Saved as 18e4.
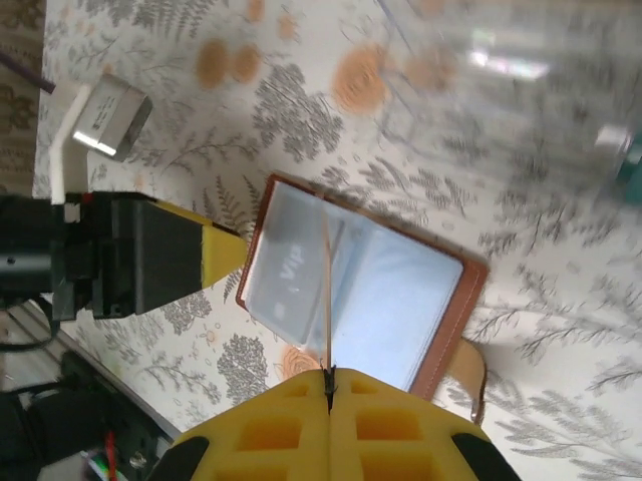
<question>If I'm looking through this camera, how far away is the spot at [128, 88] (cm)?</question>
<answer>21.6 centimetres</answer>
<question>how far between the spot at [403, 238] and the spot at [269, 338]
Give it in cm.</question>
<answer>13.3 centimetres</answer>
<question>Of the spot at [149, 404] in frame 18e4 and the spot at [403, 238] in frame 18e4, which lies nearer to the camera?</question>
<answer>the spot at [403, 238] in frame 18e4</answer>
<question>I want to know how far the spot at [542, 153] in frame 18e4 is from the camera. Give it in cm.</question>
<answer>18.4 centimetres</answer>
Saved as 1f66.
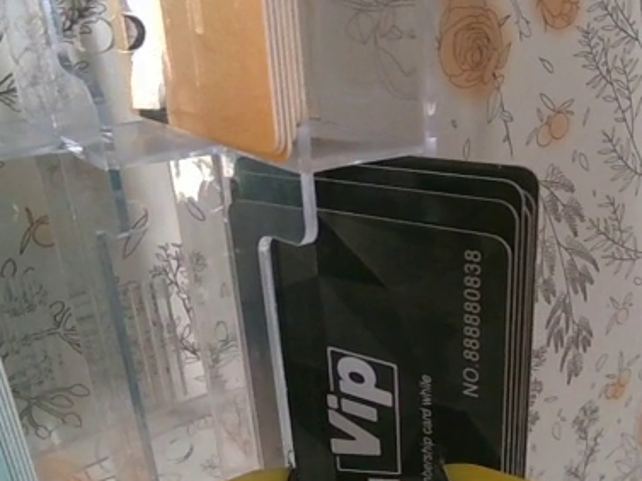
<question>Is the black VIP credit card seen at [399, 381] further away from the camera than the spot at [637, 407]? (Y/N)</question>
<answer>N</answer>
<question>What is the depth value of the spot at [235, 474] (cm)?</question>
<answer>23.2 centimetres</answer>
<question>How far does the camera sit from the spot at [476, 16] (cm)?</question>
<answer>21.7 centimetres</answer>
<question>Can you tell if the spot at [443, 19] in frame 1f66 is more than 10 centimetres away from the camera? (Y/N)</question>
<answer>Y</answer>
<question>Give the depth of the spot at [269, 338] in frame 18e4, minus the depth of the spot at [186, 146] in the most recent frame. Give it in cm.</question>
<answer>17.3 centimetres</answer>
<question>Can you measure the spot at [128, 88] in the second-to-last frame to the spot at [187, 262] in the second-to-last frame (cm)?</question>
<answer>10.3 centimetres</answer>
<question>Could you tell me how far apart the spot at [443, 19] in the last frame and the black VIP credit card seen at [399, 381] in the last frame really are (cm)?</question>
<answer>13.9 centimetres</answer>
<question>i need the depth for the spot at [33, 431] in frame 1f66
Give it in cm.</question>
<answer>19.4 centimetres</answer>
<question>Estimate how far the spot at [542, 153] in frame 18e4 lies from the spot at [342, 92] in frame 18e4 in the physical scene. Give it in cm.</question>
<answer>12.3 centimetres</answer>
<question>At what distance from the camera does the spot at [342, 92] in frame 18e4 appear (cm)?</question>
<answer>24.7 centimetres</answer>
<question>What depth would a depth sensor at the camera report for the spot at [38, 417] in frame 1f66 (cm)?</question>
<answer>19.4 centimetres</answer>
